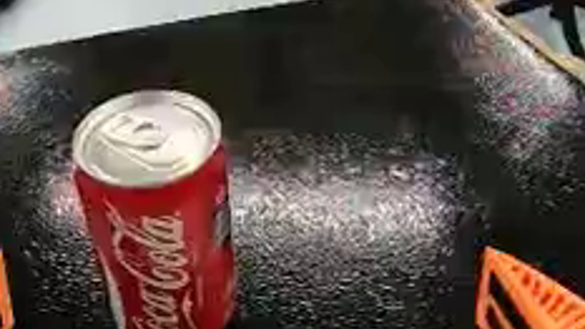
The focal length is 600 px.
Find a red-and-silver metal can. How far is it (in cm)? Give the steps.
Position in the image: (149, 149)
Edges: (88, 226), (228, 216)
Span in the image = √((228 - 88)² + (226 - 216)²) = 140 px
Real span ≈ 5.2 cm
Distance from the camera = focal length × real span / span in the image = 600 × 5.2 / 140 = 22.3 cm
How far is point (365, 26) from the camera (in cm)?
47.5
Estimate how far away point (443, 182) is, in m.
0.340
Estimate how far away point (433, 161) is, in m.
0.352
